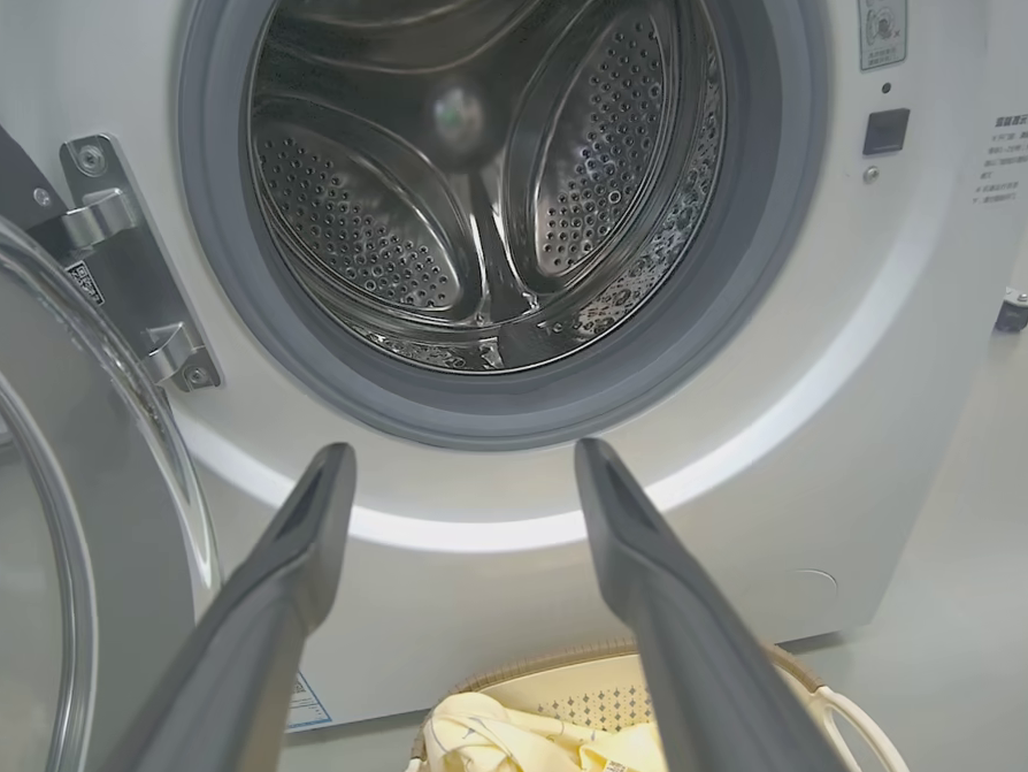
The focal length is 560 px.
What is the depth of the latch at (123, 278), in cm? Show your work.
Real size ≈ 12.5 cm
Edges: (63, 144), (168, 380)
Size in the image = sqrt((168 - 63)^2 + (380 - 144)^2) = 258 px
Distance = focal length * real size / size in the image = 560 * 12.5 / 258 = 27.1 cm
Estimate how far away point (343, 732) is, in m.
0.543
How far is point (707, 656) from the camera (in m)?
0.066
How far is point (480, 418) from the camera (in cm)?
37.1
